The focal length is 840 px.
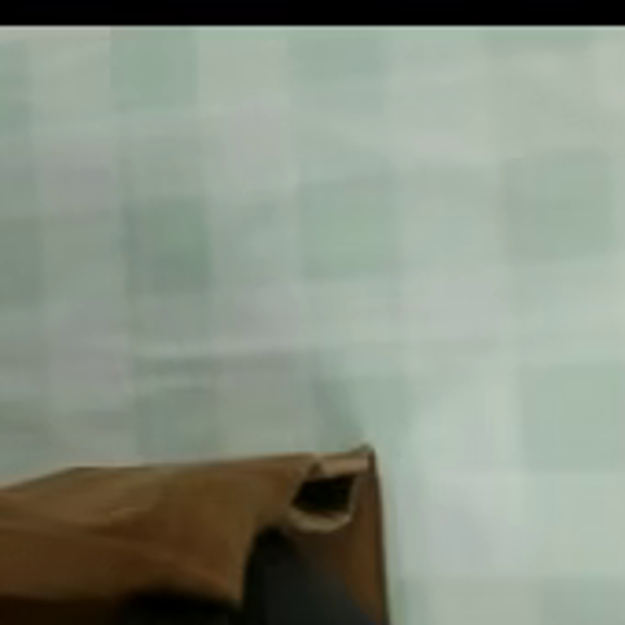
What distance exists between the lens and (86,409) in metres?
0.37

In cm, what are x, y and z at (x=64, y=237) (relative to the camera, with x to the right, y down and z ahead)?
(-11.4, -3.5, 38.2)

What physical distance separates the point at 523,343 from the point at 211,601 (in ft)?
0.75

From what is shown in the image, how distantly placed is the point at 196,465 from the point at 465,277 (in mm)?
137

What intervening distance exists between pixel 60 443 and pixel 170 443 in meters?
0.05

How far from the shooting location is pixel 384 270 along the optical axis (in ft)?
1.17

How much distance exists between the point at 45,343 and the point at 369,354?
5.80 inches

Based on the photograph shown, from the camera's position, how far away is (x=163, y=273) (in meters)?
0.37

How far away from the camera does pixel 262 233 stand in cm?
36.7

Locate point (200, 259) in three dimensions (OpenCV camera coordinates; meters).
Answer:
(-0.049, -0.023, 0.370)

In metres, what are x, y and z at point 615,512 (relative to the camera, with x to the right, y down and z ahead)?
(0.115, 0.076, 0.328)

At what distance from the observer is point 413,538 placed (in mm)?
339

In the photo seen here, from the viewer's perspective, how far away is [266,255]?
36.6cm

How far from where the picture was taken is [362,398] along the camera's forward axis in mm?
351

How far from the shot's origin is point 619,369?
0.34 metres

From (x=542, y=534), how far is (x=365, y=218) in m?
0.14

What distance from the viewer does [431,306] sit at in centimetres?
35.2

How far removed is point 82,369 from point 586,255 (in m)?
0.22
